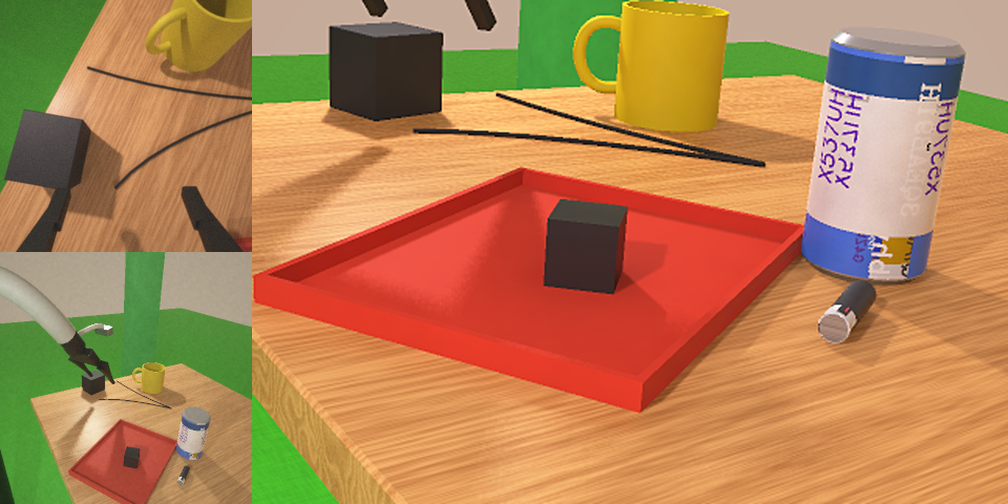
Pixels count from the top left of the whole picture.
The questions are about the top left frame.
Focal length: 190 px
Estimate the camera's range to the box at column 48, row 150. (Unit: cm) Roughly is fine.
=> 16 cm
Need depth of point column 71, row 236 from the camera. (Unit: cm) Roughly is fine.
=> 21 cm
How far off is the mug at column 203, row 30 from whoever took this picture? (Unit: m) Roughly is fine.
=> 0.18 m
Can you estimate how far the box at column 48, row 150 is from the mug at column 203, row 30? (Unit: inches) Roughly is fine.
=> 7 in
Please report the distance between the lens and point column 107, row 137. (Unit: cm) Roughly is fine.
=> 23 cm
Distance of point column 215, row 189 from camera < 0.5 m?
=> yes
